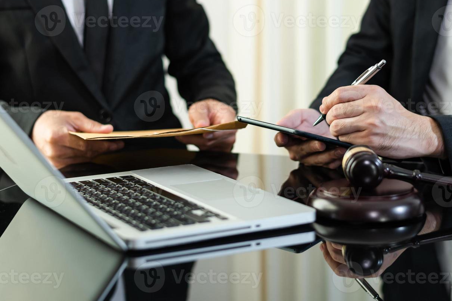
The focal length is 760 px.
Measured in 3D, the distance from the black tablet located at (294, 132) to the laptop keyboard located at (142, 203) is 9.3 in.
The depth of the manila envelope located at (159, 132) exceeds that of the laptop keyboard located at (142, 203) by 8.7 in.
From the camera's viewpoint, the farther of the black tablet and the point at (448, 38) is the point at (448, 38).
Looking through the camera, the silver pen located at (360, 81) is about 46.4 in away.
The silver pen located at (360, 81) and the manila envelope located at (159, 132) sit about 12.5 in from each other.
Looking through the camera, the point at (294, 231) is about 34.4 in away.
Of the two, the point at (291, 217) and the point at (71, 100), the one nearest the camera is the point at (291, 217).
